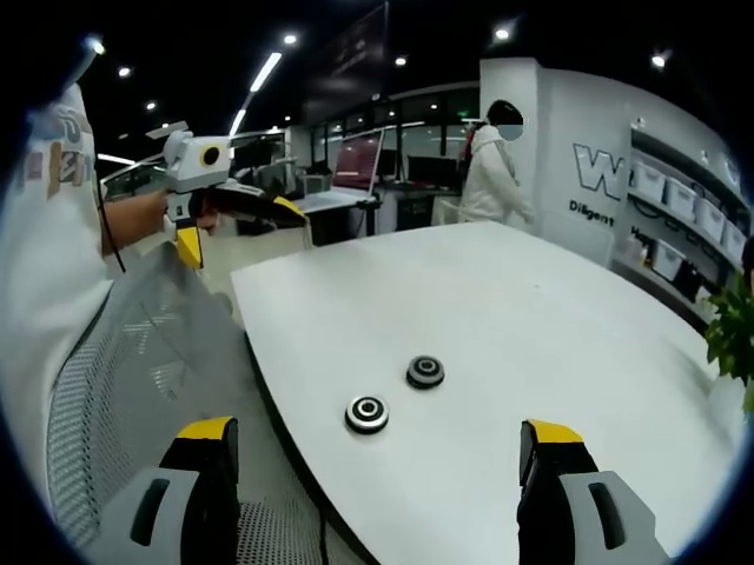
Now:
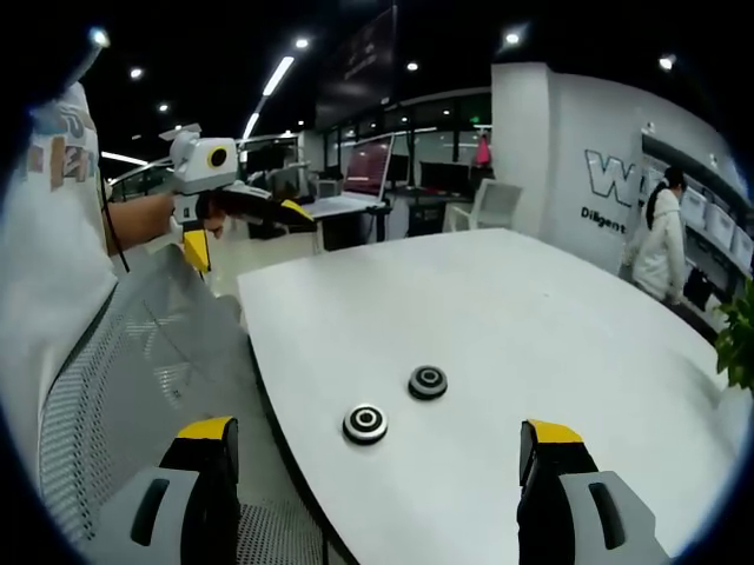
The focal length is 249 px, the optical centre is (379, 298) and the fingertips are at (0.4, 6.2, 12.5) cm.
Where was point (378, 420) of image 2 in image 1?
[380, 410]
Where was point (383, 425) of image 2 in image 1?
[384, 414]
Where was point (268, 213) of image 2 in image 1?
[259, 210]
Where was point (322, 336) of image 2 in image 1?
[318, 329]
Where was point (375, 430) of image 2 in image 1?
[377, 420]
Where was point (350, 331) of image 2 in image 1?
[346, 324]
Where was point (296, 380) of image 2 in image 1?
[295, 374]
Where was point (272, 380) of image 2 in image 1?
[271, 375]
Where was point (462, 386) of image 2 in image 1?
[459, 377]
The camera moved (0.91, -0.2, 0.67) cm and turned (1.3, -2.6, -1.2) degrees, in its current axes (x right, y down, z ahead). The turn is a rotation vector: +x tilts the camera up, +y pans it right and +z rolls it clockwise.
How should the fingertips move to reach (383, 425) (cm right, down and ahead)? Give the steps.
Same point in image 1: (384, 414)
Lens distortion: small
Without the rotation = (384, 414) rotated by (-1.3, 2.6, 1.2) degrees = (393, 421)
Disparity in x = 393 - 383 = 10 px
Pixels from centre = 393 - 379 = 14 px
Depth = (focal length * move right - pixels from centre * move ahead) / disparity = (249 * 0.91 - 14 * 0.67) / 10 = (226.59 - 9.38) / 10 = 217.21 / 10 = 21.7 cm
Right of the camera: about 0.3 cm
Down from the camera: about 12.1 cm
Offset = (right, down, depth) - fingertips = (0.3, 12.1, 21.7) - (0.4, 6.2, 12.5) = (-0.1, 5.9, 9.2) cm
Between the fingers? no
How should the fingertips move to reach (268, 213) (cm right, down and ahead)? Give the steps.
Same point in image 1: (259, 210)
Lens distortion: too large to triangulate
Depth: about 26.3 cm
Right of the camera: about -13.3 cm
Down from the camera: about -10.2 cm
Offset = (right, down, depth) - fingertips = (-13.3, -10.2, 26.3) - (0.4, 6.2, 12.5) = (-13.7, -16.4, 13.8) cm
Between the fingers? no
